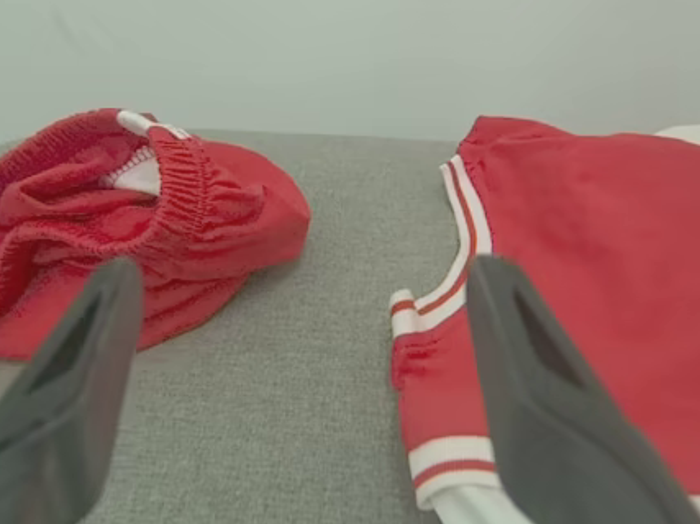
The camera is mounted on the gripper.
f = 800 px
1. need distance the spot at (209, 7) to the spot at (2, 285)
Options: 26.8 centimetres | 42.1 centimetres
42.1 centimetres
2. Quick one: the spot at (335, 503) or the spot at (379, 36), which is farther out from the camera?
Options: the spot at (379, 36) | the spot at (335, 503)
the spot at (379, 36)
3. Where along the depth axis is the spot at (209, 7), counting from the camera?
Options: 65.2 centimetres | 215.7 centimetres | 118.6 centimetres | 392.5 centimetres
65.2 centimetres
4. In this picture, how far from the camera is the spot at (77, 262)?
Options: 18.0 centimetres | 28.9 centimetres
28.9 centimetres
5. Is the spot at (63, 230) farther from the camera than the spot at (409, 167), or is it the other way around?
Options: the spot at (63, 230) | the spot at (409, 167)
the spot at (409, 167)
6. What is the Euclidean distance between the spot at (409, 167) and the spot at (379, 36)?
Options: 12.2 centimetres | 23.6 centimetres
23.6 centimetres
